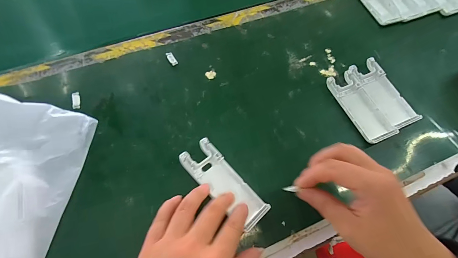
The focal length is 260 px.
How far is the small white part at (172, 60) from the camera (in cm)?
36.2
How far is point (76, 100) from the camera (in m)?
0.323
